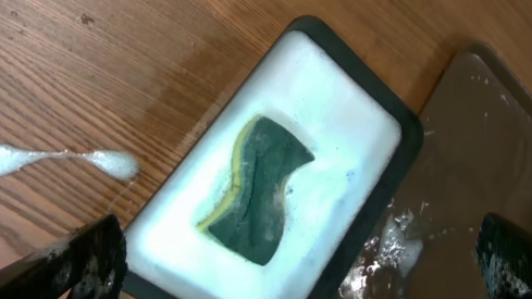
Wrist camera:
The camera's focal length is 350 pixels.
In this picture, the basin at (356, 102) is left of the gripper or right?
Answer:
right
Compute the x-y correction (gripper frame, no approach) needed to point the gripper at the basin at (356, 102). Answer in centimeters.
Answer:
right: 6 cm; down: 9 cm
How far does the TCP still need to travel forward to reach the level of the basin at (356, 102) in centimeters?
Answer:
27 cm
